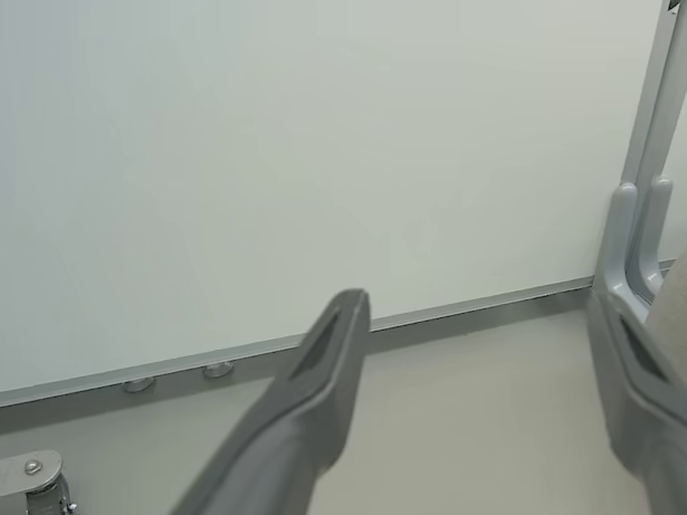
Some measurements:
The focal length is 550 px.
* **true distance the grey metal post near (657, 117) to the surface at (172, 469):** 75 centimetres
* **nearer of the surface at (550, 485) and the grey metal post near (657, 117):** The surface at (550, 485)
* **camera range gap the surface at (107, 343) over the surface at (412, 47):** 9 centimetres
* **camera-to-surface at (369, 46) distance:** 55 centimetres
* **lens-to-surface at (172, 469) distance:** 65 centimetres
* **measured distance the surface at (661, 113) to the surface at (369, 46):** 42 centimetres
